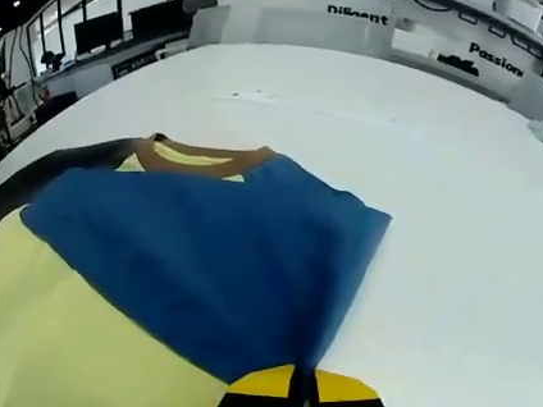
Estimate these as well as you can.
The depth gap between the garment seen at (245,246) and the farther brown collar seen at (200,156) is 8.6 centimetres.
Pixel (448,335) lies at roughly 11.4 centimetres from the camera.
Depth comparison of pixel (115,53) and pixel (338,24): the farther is pixel (115,53).
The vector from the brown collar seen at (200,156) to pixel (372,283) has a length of 18.1 centimetres.
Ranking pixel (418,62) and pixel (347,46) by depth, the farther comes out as pixel (418,62).
